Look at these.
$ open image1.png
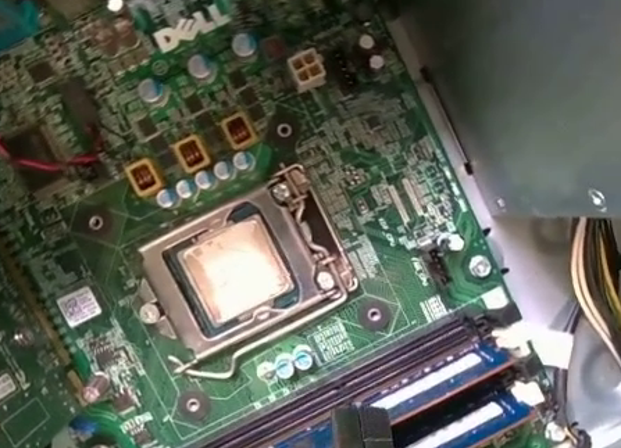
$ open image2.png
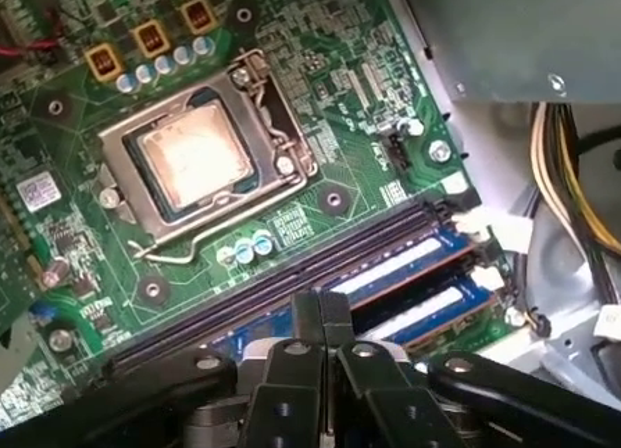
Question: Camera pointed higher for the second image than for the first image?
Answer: no

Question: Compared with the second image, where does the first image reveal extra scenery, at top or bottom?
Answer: top

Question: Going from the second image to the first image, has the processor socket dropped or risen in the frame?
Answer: dropped

